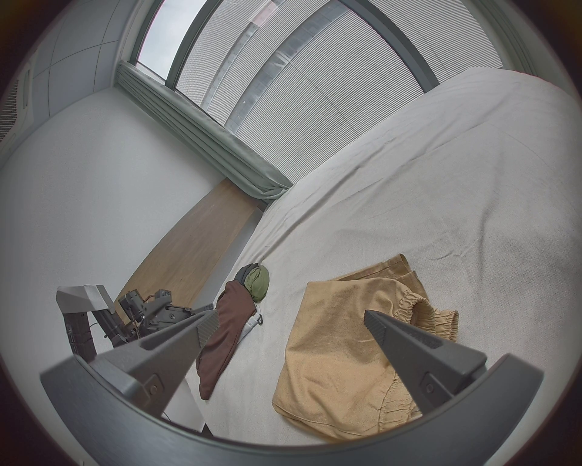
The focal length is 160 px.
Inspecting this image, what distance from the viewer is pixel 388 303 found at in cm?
17.1

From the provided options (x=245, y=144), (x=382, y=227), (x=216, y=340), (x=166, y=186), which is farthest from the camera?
(x=245, y=144)

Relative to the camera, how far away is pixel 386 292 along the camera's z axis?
0.613ft

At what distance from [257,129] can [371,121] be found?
2.798 feet

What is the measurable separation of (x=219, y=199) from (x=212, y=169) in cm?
34.6

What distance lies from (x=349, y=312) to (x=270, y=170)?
127.7 centimetres

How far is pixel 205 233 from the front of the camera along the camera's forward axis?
1.03m

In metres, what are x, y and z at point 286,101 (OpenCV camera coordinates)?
(-0.025, -0.938, 0.915)

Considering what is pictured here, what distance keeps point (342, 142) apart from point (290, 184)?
0.56 meters

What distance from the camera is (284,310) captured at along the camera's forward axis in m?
0.37

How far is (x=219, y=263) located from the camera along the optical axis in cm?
100.8

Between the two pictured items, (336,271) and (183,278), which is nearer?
(336,271)

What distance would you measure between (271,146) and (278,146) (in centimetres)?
6.0

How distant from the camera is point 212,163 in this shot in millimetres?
1214

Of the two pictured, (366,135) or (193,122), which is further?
(193,122)

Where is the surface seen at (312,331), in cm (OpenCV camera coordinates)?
(3.5, 15.4, 22.1)

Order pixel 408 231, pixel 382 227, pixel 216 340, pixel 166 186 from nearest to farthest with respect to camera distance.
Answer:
pixel 408 231, pixel 382 227, pixel 216 340, pixel 166 186

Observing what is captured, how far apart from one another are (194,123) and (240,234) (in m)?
1.03

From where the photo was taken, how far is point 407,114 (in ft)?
1.75

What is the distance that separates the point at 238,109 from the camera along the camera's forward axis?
3.318ft

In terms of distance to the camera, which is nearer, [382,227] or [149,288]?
[382,227]

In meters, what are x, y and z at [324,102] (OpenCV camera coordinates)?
(0.234, -0.888, 0.867)

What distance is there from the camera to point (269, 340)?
0.34 meters
